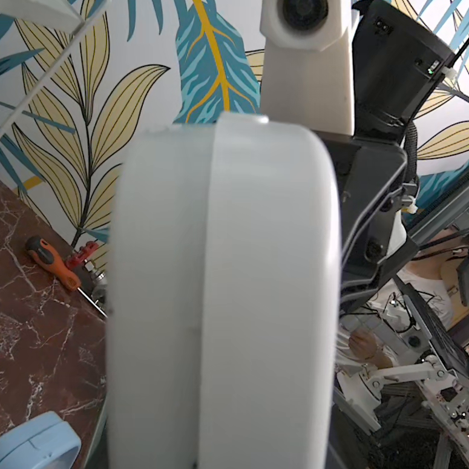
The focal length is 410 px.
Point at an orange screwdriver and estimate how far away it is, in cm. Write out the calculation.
Pixel: (53, 263)
Edges: (28, 240), (80, 286)
Apparent span = √((80 − 28)² + (286 − 240)²) = 69 px
Actual span ≈ 10.4 cm
Depth = focal length × actual span / apparent span = 410 × 10.4 / 69 = 61.8 cm
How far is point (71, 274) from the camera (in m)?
0.645
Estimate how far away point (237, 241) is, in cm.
6.5
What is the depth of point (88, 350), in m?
0.588
